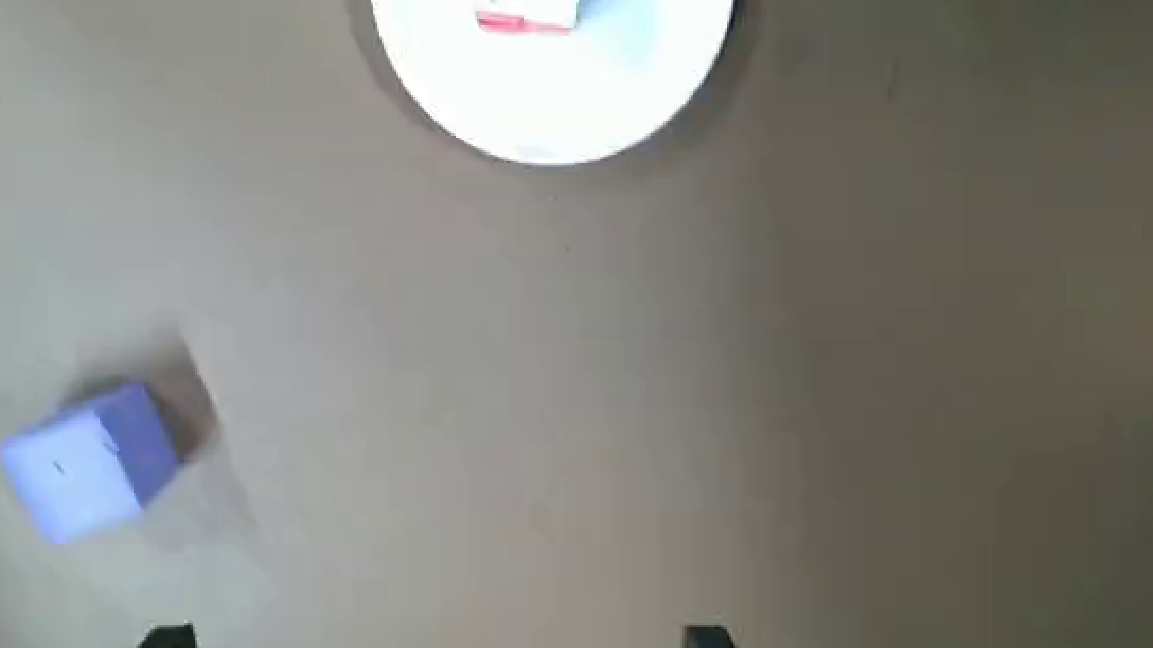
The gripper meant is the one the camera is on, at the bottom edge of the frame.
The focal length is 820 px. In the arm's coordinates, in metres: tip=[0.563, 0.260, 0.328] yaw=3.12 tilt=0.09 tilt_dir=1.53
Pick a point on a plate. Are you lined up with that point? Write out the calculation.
Plate: pixel (658, 66)
Spot straight below the gripper: (480, 325)
Error right in the image: about 0.094 m
Error up in the image: about 0.140 m
Image right, in the arm's axes = (cos(yaw), sin(yaw)) = (cos(3.12), sin(3.12)) = (-1.000, 0.022)
Image up, in the arm's axes = (-sin(yaw), cos(yaw)) = (-0.022, -1.000)
Move = error right * image right + error up * image up = 0.094 * (-1.000, 0.022) + 0.140 * (-0.022, -1.000) = (-0.097, -0.138) m
New position = tip + move = (0.563, 0.260) + (-0.097, -0.138) = (0.466, 0.122) m
Length of the move = sqrt((-0.097)^2 + (-0.138)^2) = 0.169 m
Lined up (within 0.02 m)? 0.169 >= 0.02, so no
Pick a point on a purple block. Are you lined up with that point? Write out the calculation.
Purple block: pixel (90, 456)
Spot straight below the gripper: (480, 325)
Error right in the image: about -0.202 m
Error up in the image: about -0.056 m
Image right, in the arm's axes = (cos(yaw), sin(yaw)) = (cos(3.12), sin(3.12)) = (-1.000, 0.022)
Image up, in the arm's axes = (-sin(yaw), cos(yaw)) = (-0.022, -1.000)
Move = error right * image right + error up * image up = -0.202 * (-1.000, 0.022) + (-0.056) * (-0.022, -1.000) = (0.203, 0.052) m
New position = tip + move = (0.563, 0.260) + (0.203, 0.052) = (0.766, 0.312) m
Length of the move = sqrt(0.203^2 + 0.052^2) = 0.210 m
Lined up (within 0.02 m)? 0.210 >= 0.02, so no
